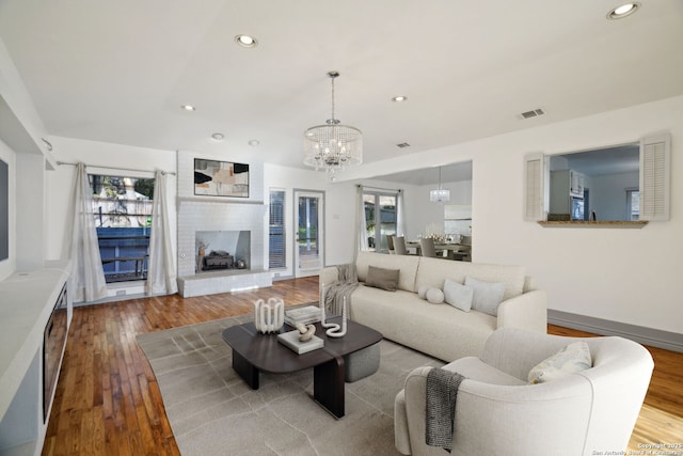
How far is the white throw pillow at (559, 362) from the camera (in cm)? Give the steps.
Opposite edges: (528, 374), (591, 354)
Real size ≈ 28.9 cm
Size in the image = √((591 − 528)² + (374 − 354)²) = 66 px
Focal length ≈ 310 px
Depth = focal length × real size ÷ size in the image = 310 × 28.9 ÷ 66 = 135.7 cm
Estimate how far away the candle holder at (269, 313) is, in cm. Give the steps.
Opposite edges: (269, 297), (269, 333)
Real size ≈ 29.8 cm
Size in the image = 333 − 297 = 36 px
Depth = focal length × real size ÷ size in the image = 310 × 29.8 ÷ 36 = 256.6 cm
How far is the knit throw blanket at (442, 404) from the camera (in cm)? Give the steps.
Opposite edges: (445, 369), (432, 446)
Real size ≈ 32.3 cm
Size in the image = √((445 − 432)² + (446 − 369)²) = 78 px
Depth = focal length × real size ÷ size in the image = 310 × 32.3 ÷ 78 = 128.4 cm
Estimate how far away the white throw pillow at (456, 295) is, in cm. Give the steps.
Opposite edges: (442, 289), (472, 301)
Real size ≈ 31.6 cm
Size in the image = √((472 − 442)² + (301 − 289)²) = 32 px
Depth = focal length × real size ÷ size in the image = 310 × 31.6 ÷ 32 = 306.1 cm
